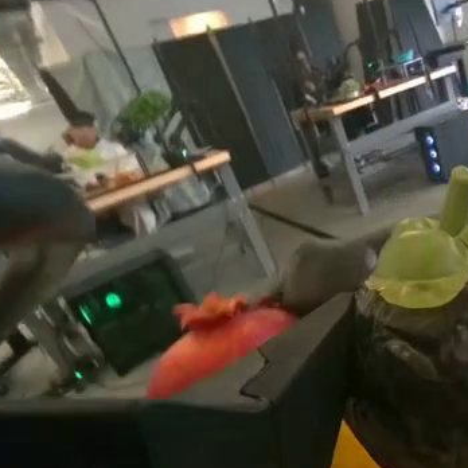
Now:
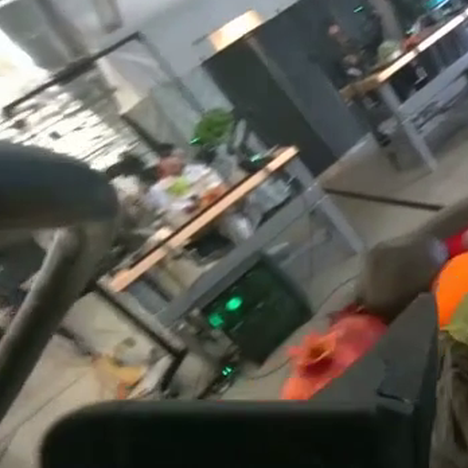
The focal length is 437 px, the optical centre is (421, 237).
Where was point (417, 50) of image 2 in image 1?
[376, 96]
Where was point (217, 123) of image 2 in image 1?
[153, 106]
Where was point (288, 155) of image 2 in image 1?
[220, 159]
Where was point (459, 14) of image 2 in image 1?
[422, 75]
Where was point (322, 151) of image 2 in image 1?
[256, 165]
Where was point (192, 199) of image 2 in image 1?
[99, 177]
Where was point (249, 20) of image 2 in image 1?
[215, 19]
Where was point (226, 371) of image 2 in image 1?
[78, 375]
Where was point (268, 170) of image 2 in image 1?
[194, 168]
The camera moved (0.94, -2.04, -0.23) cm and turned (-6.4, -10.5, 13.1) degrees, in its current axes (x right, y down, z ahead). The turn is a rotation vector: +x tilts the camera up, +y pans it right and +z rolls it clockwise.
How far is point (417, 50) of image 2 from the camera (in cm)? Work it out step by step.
In image 1: (376, 96)
Lens distortion: small
Without the rotation = (376, 96) rotated by (6.4, 10.5, -13.1) degrees = (418, 47)
Shift in y = 47 - 50 = -3 px, too small to triangulate
Depth by eye ≈ 328.7 cm
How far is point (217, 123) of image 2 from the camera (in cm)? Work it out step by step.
In image 1: (153, 106)
Lens distortion: small
Without the rotation = (153, 106) rotated by (6.4, 10.5, -13.1) degrees = (221, 119)
Shift in x = 221 - 217 = 4 px, too small to triangulate
Depth by eye ≈ 289.8 cm
